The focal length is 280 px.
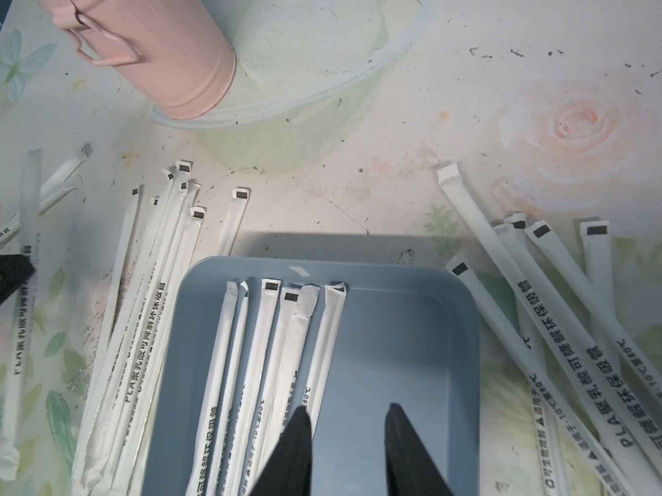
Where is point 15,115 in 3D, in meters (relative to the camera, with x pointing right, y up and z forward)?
(-0.382, 0.150, 0.358)

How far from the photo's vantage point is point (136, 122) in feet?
0.99

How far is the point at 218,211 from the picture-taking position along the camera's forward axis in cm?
24.8

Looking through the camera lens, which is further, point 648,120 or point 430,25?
point 430,25

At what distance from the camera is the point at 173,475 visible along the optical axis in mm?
185

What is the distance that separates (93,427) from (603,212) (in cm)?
40.2

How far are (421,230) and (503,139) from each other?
0.281 feet

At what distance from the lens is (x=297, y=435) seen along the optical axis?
7.8cm

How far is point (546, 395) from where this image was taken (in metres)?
0.15

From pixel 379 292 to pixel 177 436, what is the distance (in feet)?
0.54

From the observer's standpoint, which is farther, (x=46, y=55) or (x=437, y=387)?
(x=46, y=55)

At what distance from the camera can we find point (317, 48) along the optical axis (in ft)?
0.86

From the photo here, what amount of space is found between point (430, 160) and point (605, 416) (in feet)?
0.58

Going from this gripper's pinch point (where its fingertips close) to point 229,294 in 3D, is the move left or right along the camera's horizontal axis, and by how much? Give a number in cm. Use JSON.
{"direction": "left", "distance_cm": 8.0}

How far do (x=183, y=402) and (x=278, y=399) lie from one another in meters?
0.07

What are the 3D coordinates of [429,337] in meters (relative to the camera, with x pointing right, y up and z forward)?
(0.066, -0.055, 0.181)

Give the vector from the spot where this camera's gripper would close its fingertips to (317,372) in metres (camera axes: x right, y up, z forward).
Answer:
(-0.012, -0.026, 0.095)

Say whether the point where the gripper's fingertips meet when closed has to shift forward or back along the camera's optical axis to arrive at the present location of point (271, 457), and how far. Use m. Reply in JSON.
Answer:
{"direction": "back", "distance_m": 0.022}

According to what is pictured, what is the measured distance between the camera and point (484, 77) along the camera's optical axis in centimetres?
21.5

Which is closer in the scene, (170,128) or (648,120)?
(648,120)

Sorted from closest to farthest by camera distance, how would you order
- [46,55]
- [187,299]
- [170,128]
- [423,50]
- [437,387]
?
1. [437,387]
2. [187,299]
3. [423,50]
4. [170,128]
5. [46,55]

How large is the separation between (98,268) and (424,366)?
0.30 meters

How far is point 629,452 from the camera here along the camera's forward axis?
0.446 feet

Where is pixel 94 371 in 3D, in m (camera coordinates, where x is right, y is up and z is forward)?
(-0.201, -0.098, 0.241)

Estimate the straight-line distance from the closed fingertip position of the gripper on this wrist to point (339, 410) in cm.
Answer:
10.3

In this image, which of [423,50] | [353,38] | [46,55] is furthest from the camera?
[46,55]

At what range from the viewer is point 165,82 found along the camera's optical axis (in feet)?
0.81
